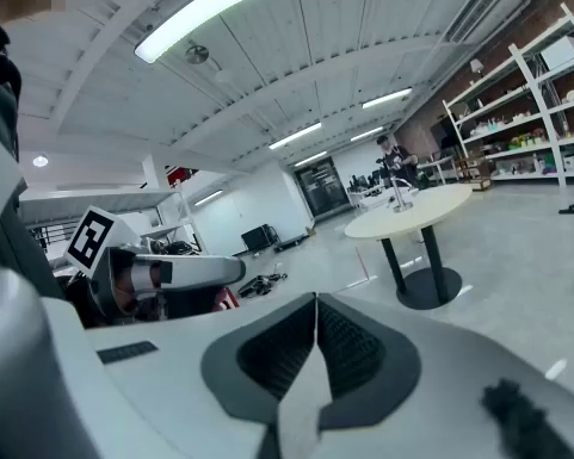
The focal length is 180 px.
[request] What distance separates the lamp near (401, 197) from the camera? Use m.
[reply] 1.12 m
[request] What's the camera-distance offset of the point at (388, 72) beyond the point at (434, 188)? Use m.
[reply] 1.17 m
[request] which is nearer, the point at (376, 254) or the point at (362, 225)
[reply] the point at (362, 225)
[request] How far off is the lamp near (401, 197) from the point at (388, 72)? Use m.
[reply] 3.39 m
[request] In this photo, does the point at (165, 129) lie less than 4 m from the point the shot was taken from?
[reply] yes
[request] When you look at this photo, can you tell me which of the two, the point at (220, 132) or the point at (277, 79), is positioned farther away from the camera that took it?
[reply] the point at (220, 132)
